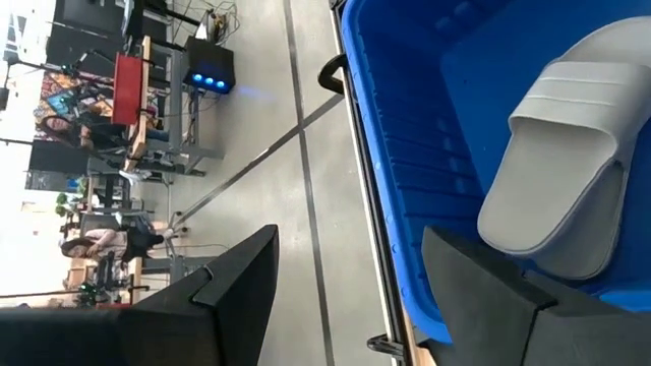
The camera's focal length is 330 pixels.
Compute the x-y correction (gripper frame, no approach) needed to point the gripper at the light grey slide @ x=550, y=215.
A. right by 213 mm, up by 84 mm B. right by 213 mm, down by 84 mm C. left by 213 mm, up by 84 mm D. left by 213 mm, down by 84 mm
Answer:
B.
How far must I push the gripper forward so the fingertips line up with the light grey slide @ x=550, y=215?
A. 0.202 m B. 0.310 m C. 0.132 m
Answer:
A.
